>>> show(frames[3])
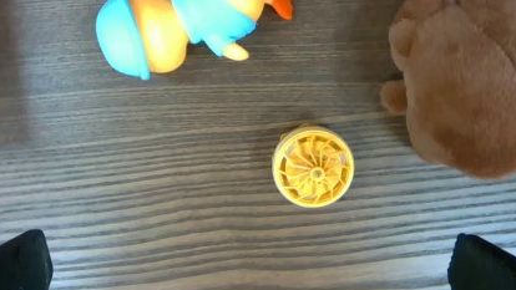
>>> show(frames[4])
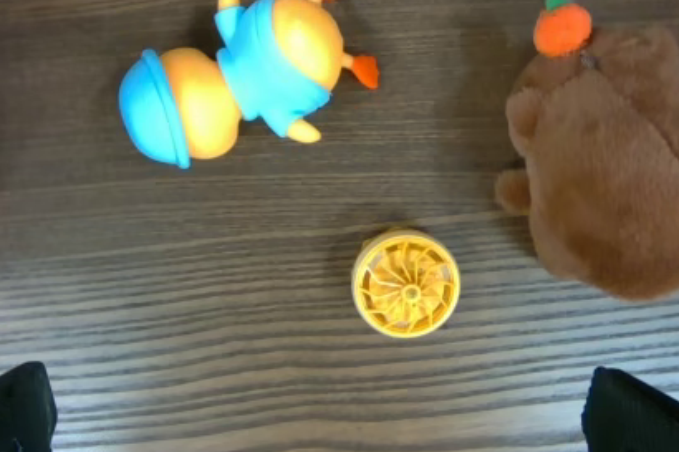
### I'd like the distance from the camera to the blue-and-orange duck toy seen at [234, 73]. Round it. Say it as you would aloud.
nine inches

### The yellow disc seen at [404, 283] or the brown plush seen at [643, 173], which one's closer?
the brown plush

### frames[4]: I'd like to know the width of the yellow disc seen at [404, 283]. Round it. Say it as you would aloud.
two inches

